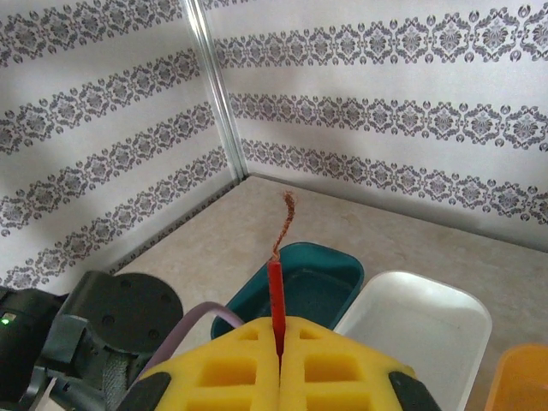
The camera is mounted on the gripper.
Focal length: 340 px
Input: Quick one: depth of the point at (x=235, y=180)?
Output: roughly 1.052 metres
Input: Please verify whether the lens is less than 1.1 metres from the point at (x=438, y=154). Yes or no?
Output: yes
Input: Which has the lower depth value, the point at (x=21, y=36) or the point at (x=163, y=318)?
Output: the point at (x=163, y=318)
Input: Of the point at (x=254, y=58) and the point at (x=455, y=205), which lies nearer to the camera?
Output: the point at (x=455, y=205)
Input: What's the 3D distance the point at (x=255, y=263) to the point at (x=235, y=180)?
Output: roughly 0.423 metres
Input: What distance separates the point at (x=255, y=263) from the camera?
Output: roughly 0.688 metres
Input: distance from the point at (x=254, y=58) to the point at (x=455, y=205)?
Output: roughly 0.543 metres
